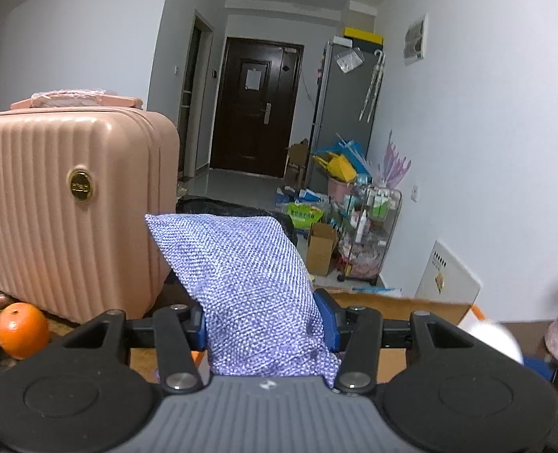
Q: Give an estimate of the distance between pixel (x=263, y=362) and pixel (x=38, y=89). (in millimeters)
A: 3379 millimetres
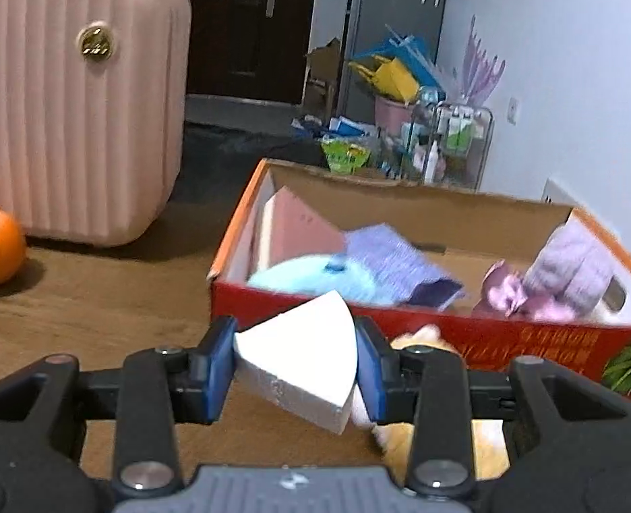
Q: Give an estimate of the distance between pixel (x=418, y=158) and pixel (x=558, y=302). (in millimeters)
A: 1859 millimetres
